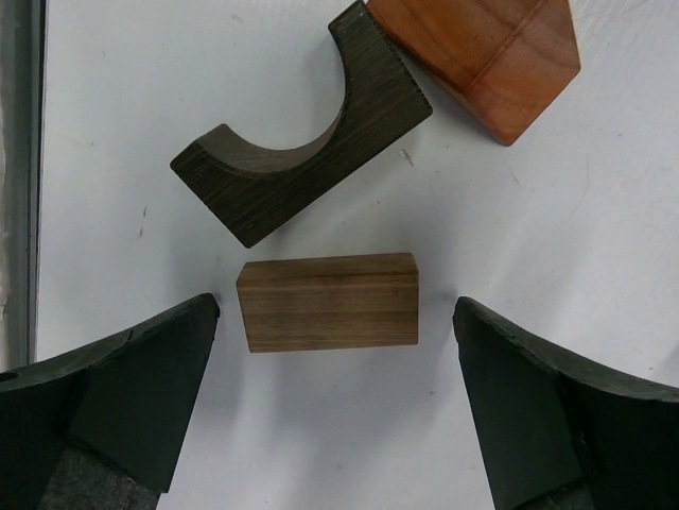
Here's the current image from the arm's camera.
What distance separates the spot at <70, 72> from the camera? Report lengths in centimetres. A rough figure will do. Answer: 12 cm
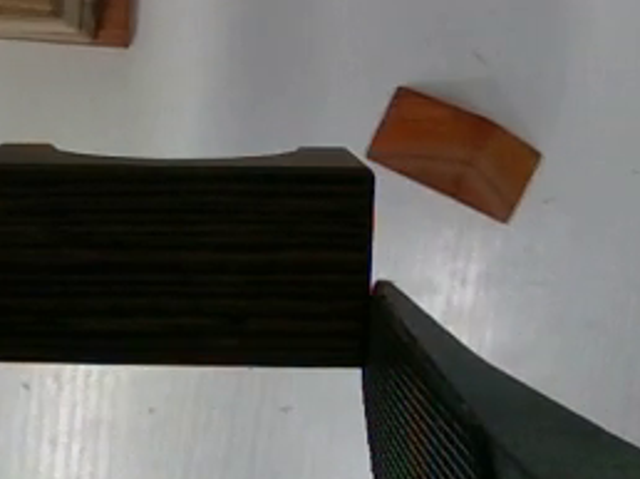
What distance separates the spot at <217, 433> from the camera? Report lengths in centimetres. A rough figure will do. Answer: 37 cm
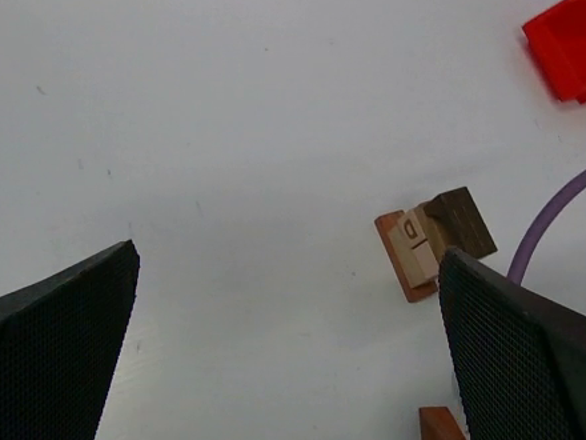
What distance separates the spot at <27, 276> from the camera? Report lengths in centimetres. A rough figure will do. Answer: 44 cm
